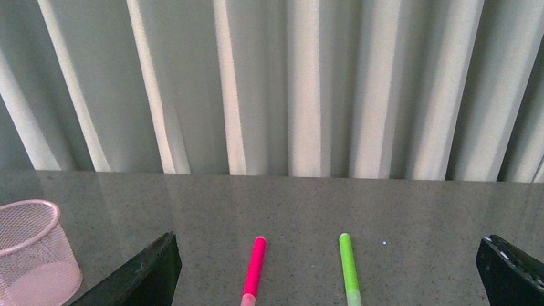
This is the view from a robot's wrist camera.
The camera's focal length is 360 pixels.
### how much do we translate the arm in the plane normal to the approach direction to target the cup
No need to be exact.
27cm left, 20cm down

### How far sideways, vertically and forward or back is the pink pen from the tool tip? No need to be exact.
6cm left, 26cm down, 21cm forward

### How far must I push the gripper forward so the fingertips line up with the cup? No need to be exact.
19cm

